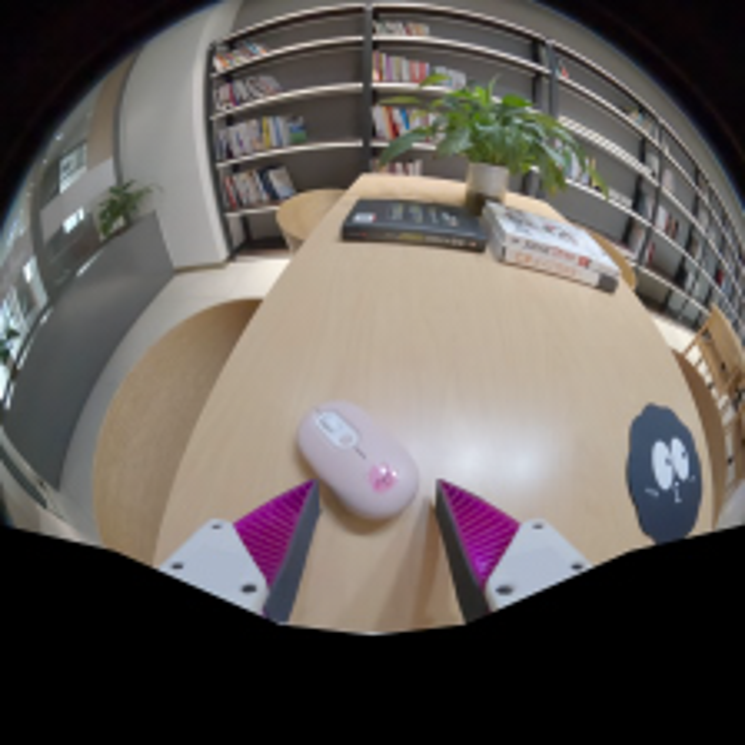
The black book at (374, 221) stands 0.031 m high.
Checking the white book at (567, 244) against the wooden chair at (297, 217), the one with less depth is the white book.
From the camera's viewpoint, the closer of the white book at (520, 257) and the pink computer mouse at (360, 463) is the pink computer mouse.
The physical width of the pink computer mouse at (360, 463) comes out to 0.053 m.
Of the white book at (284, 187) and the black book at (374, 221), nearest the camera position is the black book.
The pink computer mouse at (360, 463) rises 0.038 m from the work surface.
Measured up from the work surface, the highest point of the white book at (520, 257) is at 0.027 m.
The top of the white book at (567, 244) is 0.053 m above the work surface.
